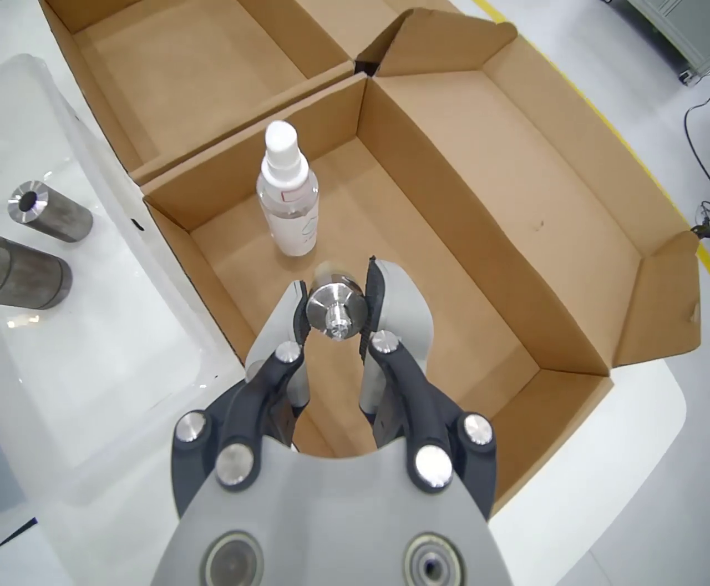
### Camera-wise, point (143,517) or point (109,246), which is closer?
point (143,517)

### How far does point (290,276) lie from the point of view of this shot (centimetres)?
~25.1 centimetres

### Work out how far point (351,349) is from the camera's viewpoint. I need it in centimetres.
~24.2 centimetres

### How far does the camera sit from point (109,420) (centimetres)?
~21.4 centimetres

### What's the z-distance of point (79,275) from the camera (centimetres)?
~23.6 centimetres

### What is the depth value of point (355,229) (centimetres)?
~26.5 centimetres

